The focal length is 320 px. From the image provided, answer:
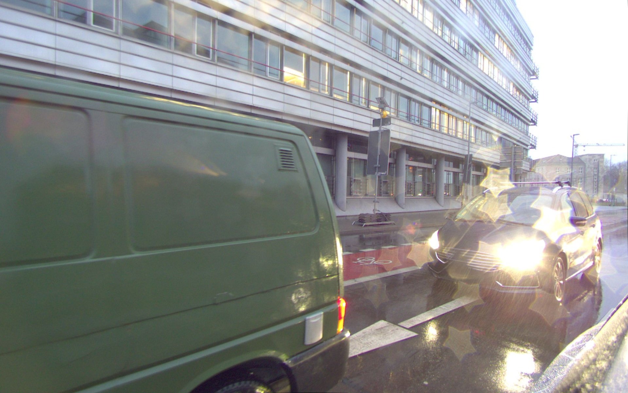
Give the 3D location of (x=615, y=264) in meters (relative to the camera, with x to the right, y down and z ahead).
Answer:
(6.81, 1.54, 7.24)

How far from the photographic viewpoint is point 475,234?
491cm

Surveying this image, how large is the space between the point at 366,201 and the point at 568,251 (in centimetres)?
1409

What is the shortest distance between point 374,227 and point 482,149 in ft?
69.0

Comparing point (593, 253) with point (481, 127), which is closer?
point (593, 253)

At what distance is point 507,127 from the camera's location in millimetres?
34613

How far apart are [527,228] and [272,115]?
4646 millimetres

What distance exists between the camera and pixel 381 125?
1823 centimetres

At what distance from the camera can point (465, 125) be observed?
1066 inches

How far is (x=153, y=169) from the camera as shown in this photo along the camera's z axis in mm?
1335

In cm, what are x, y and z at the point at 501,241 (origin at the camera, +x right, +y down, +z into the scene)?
(271, 66, 458)

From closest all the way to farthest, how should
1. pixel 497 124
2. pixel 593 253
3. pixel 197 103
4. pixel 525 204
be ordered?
pixel 197 103 < pixel 593 253 < pixel 525 204 < pixel 497 124

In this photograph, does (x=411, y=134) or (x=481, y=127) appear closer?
(x=411, y=134)

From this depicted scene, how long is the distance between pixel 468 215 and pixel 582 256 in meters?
1.79

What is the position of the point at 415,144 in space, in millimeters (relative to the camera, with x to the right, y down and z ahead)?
(6871, -3022, 21163)

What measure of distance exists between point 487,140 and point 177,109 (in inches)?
1348

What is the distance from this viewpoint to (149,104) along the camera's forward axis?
127 centimetres

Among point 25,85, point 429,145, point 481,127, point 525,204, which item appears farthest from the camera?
point 481,127

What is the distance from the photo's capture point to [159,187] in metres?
1.31

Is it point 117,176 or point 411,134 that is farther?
point 411,134

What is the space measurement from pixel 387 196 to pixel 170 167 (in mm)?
20302

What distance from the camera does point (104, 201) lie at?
3.93 feet

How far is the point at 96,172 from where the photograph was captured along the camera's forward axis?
1090 millimetres
